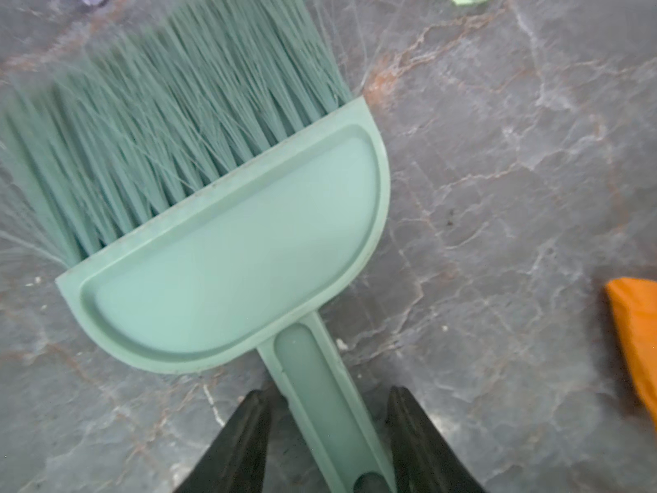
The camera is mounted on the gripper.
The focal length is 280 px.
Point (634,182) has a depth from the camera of 103 millimeters.
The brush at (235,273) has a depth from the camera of 94 millimeters.
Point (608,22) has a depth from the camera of 109 millimeters.
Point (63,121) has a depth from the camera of 108 millimeters.
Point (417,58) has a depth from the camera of 109 millimeters.
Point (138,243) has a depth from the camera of 95 millimeters.
